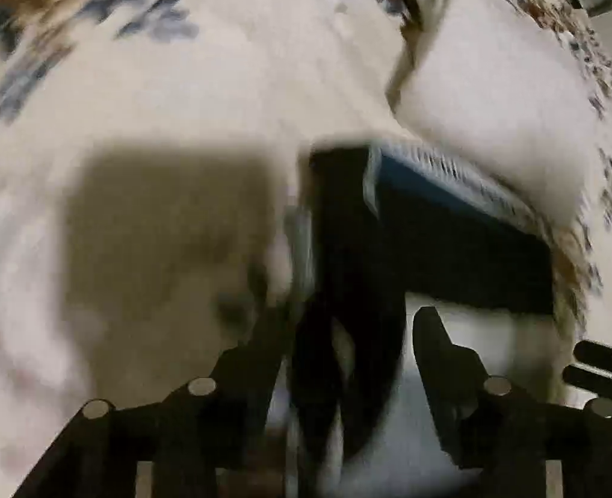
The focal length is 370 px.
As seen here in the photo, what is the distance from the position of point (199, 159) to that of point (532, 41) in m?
0.356

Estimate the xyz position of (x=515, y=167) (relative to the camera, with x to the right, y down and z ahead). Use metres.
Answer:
(0.175, -0.066, 0.266)

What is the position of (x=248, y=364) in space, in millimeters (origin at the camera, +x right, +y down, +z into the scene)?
(-15, 29, 88)

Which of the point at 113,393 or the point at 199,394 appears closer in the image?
the point at 199,394

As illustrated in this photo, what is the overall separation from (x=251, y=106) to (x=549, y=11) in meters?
0.664

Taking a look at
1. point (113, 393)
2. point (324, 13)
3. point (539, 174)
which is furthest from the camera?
point (539, 174)

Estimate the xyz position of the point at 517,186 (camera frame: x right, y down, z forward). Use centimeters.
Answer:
(18.5, -5.2, 28.0)

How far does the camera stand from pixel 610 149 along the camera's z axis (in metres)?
0.495

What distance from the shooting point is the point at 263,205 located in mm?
189

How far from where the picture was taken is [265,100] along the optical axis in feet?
0.651

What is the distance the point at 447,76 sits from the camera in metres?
0.224

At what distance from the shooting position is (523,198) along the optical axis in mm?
292

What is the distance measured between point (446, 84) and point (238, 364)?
22.9cm

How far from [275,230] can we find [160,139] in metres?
0.076

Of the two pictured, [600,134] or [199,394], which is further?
[600,134]

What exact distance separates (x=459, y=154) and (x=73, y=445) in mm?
287

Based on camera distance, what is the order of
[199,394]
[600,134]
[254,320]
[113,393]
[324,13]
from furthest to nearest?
[600,134] > [324,13] > [254,320] > [113,393] > [199,394]

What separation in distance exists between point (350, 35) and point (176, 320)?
0.223 meters

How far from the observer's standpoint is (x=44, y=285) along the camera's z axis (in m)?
0.133

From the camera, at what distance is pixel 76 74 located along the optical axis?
149mm

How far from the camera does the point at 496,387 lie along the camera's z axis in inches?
2.86

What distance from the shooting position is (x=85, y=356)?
0.138 m

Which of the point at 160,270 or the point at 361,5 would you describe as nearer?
the point at 160,270
